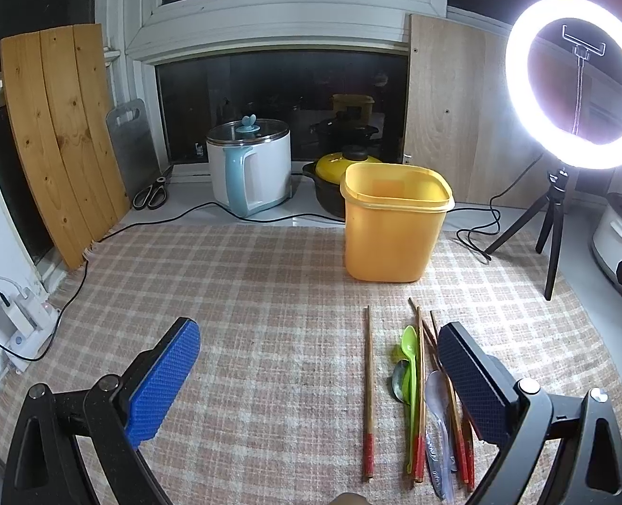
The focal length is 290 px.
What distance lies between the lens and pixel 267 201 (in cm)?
56.0

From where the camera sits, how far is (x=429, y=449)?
0.22m

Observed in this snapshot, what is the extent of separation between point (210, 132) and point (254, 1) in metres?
0.30

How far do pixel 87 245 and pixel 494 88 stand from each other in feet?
2.97

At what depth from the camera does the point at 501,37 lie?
0.40 meters

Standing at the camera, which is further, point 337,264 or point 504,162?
point 504,162

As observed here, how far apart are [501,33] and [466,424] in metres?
0.79

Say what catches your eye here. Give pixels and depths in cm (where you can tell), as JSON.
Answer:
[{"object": "tripod", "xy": [556, 234], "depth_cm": 34.5}, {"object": "green plastic spoon", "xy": [409, 343], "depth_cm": 31.7}, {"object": "yellow-lidded pot", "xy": [343, 168]}, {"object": "white kettle", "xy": [250, 171], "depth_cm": 50.3}, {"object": "empty yellow bin", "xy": [393, 222], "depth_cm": 34.2}, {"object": "clear plastic spoon", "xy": [438, 420]}]

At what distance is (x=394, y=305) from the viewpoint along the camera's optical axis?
1.262 ft

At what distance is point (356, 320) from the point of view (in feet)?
1.20

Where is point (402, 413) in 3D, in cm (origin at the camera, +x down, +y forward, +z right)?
(17.0, 26.4, 9.5)

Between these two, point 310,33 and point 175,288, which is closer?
point 175,288

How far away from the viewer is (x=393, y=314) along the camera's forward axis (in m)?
0.37

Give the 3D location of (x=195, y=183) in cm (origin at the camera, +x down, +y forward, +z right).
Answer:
(-17.1, 68.7, -29.3)

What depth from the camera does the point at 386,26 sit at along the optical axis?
0.45 m

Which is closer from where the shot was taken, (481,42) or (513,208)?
(481,42)

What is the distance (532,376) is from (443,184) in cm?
29.0

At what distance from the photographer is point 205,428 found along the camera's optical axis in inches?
9.74
